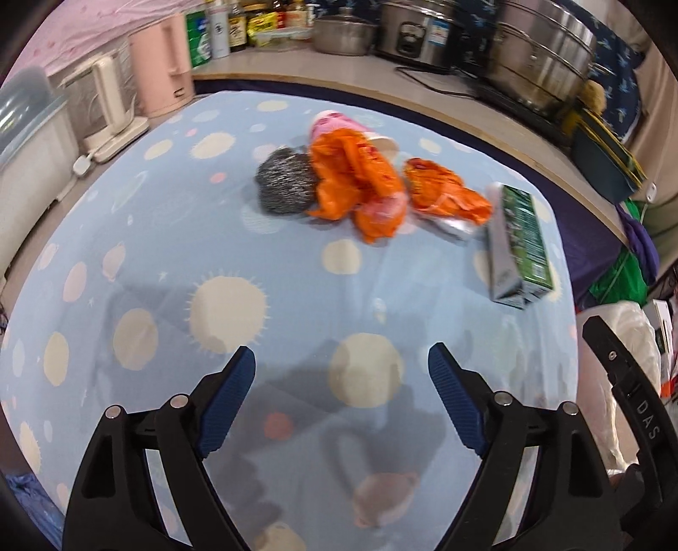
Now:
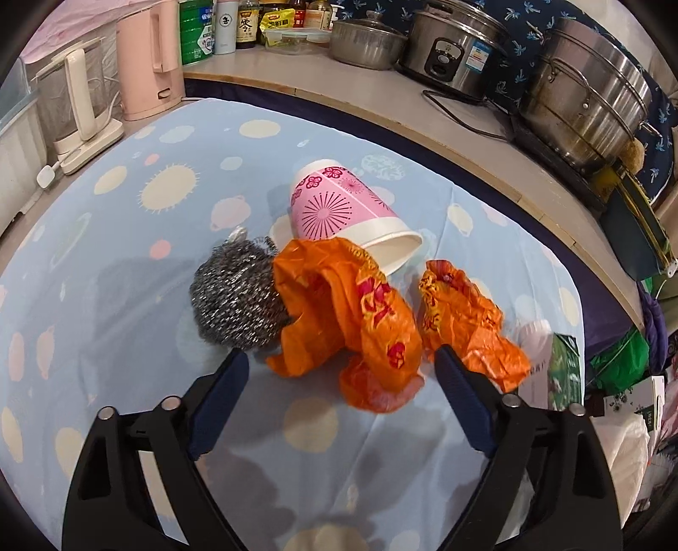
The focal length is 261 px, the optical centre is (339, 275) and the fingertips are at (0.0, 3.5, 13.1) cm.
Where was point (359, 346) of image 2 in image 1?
[363, 180]
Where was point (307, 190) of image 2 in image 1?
[320, 126]
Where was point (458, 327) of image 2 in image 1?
[432, 186]
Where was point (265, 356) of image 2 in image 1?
[306, 213]
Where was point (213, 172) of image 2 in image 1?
[245, 134]
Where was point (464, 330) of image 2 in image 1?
[437, 186]
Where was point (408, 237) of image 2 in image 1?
[387, 140]
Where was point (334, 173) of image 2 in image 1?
[337, 115]
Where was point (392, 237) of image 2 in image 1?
[377, 138]
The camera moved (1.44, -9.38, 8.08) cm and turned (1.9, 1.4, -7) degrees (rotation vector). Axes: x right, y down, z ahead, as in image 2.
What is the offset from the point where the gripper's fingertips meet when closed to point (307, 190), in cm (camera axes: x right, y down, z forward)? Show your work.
In image 1: (320, 126)
Lens distortion: too large to triangulate
Depth ≈ 16.6 cm
Right of the camera ≈ -2.1 cm
Down from the camera ≈ -5.6 cm
Offset = (right, down, depth) - fingertips = (-2.1, -5.6, 16.6) - (0.0, 3.5, 13.1) = (-2.1, -9.1, 3.5) cm
Would the fingertips close on that exact spot? no
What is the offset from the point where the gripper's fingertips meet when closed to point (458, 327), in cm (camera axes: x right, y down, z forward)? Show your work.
In image 1: (432, 186)
Lens distortion: too large to triangulate
Depth ≈ 14.1 cm
Right of the camera ≈ 7.0 cm
Down from the camera ≈ 3.1 cm
Offset = (right, down, depth) - fingertips = (7.0, 3.1, 14.1) - (0.0, 3.5, 13.1) = (7.0, -0.4, 1.0) cm
Would the fingertips close on that exact spot? no
